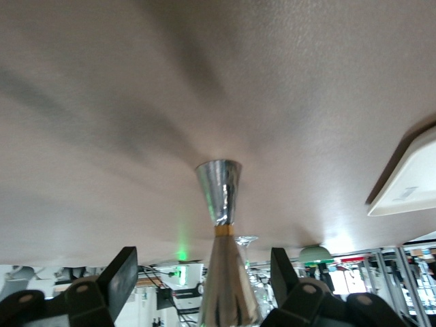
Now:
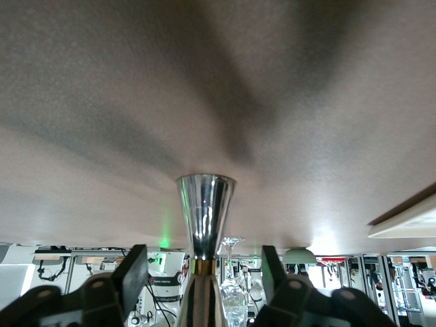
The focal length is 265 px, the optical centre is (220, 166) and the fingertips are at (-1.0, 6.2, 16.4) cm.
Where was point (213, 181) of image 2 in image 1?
[224, 163]
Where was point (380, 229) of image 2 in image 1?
[375, 204]
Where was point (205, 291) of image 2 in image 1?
[227, 255]
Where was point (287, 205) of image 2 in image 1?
[288, 186]
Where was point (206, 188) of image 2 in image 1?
[218, 171]
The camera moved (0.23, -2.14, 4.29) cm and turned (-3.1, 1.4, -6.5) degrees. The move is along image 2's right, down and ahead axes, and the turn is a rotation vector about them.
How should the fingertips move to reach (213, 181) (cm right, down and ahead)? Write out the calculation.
In image 1: (224, 163)
Lens distortion: small
With the camera's turn undone = (224, 163) rotated by (3.1, -1.4, 6.5) degrees = (219, 149)
Shift in y = 149 − 181 = -32 px
Pixels from centre = 149 − 166 = -17 px
Depth = (focal length × move down − pixels from centre × move ahead) ÷ shift = (265 × (-2.14) − (-17) × 4.29) ÷ (-32) = (-567.1 − (-72.93)) ÷ (-32) = -494.17 ÷ (-32) = 15.4 cm
Right of the camera = (x − centre x) × depth ÷ focal length = (213 − 220) × 15.4 ÷ 265 = -0.4 cm
Down from the camera = (y − centre y) × depth ÷ focal length = (181 − 166) × 15.4 ÷ 265 = 0.9 cm
From the fingertips = (right, down, depth) − fingertips = (-0.4, 0.9, 15.4) − (-1.0, 6.2, 16.4) = (0.6, -5.3, -1.0) cm
Between the fingers? no
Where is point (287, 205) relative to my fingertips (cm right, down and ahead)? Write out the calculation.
In image 1: (288, 186)
Lens distortion: small
With the camera's turn undone = (288, 186) rotated by (3.1, -1.4, 6.5) degrees = (279, 179)
Shift in y = 179 − 205 = -26 px
Pixels from centre = 179 − 166 = 13 px
Depth = (focal length × move down − pixels from centre × move ahead) ÷ shift = (265 × (-2.14) − 13 × 4.29) ÷ (-26) = (-567.1 − 55.77) ÷ (-26) = -622.87 ÷ (-26) = 24.0 cm
Right of the camera = (x − centre x) × depth ÷ focal length = (287 − 220) × 24.0 ÷ 265 = 6.1 cm
Down from the camera = (y − centre y) × depth ÷ focal length = (205 − 166) × 24.0 ÷ 265 = 3.5 cm
From the fingertips = (right, down, depth) − fingertips = (6.1, 3.5, 24.0) − (-1.0, 6.2, 16.4) = (7.1, -2.7, 7.6) cm
Between the fingers? no
